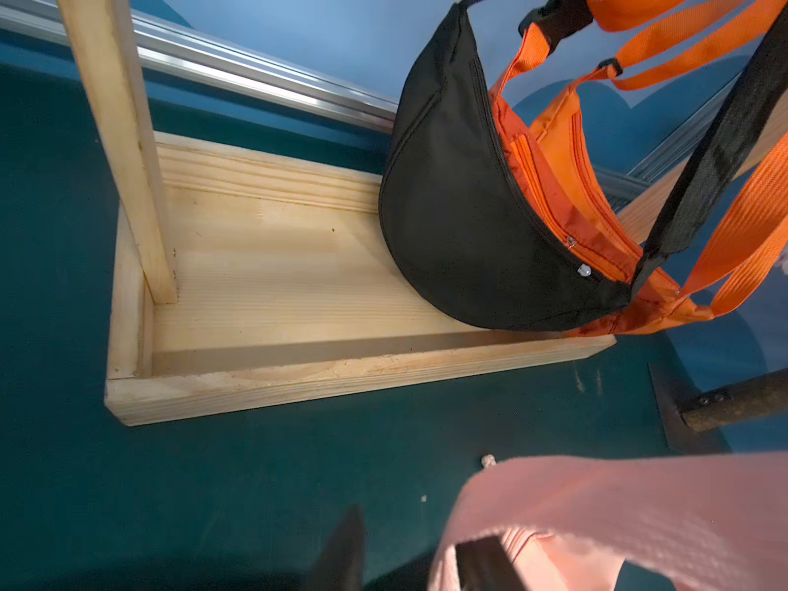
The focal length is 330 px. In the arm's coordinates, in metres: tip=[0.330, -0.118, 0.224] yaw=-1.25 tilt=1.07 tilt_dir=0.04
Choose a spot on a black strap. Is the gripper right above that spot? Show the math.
Black strap: pixel (787, 50)
Going straight down, the gripper lands at: (293, 517)
Gap right in the picture ≈ 0.169 m
Gap up in the picture ≈ 0.198 m
Picture right, in the arm's axes = (cos(yaw), sin(yaw)) = (cos(-1.25), sin(-1.25)) = (0.315, -0.949)
Picture up, in the arm's axes = (-sin(yaw), cos(yaw)) = (0.949, 0.315)
Move = gap right · picture right + gap up · picture up = 0.169 · (0.315, -0.949) + 0.198 · (0.949, 0.315) = (0.241, -0.098) m
Goal = tip + move = (0.330, -0.118) + (0.241, -0.098) = (0.571, -0.216) m
Distance to move = √(0.241² + (-0.098)²) = 0.260 m
Lined up (within 0.02 m)? 0.260 ≥ 0.02, so no
